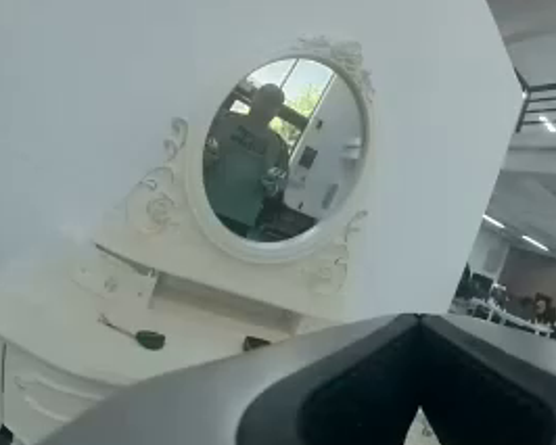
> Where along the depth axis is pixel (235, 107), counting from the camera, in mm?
roughly 889 mm
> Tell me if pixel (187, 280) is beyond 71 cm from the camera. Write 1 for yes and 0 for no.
1
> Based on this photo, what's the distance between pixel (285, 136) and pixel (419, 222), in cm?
roughly 56.7 cm
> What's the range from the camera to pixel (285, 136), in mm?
roughly 939 mm
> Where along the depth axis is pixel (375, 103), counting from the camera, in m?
roughly 0.928 m
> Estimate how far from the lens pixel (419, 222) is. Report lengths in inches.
roughly 42.5 in
